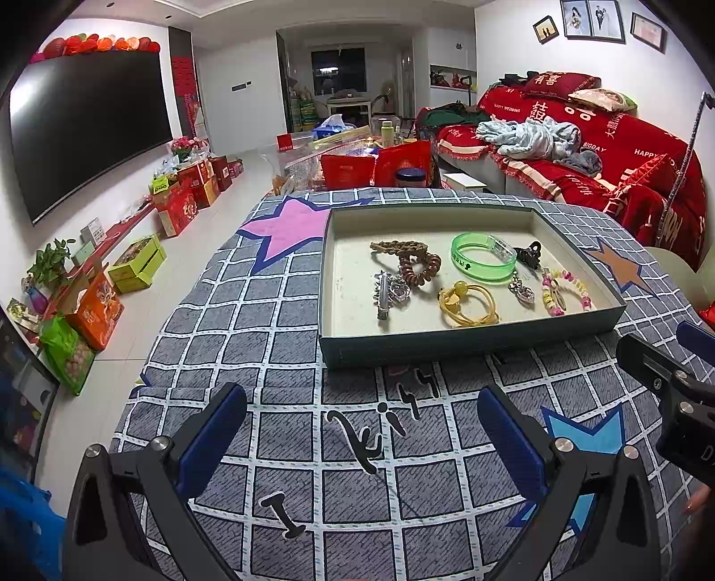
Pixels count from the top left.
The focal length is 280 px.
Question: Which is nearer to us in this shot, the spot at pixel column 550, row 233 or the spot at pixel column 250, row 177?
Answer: spot at pixel column 550, row 233

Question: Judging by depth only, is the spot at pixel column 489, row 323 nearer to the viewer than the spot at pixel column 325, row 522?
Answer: no

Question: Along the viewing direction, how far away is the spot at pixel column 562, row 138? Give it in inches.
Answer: 44.4

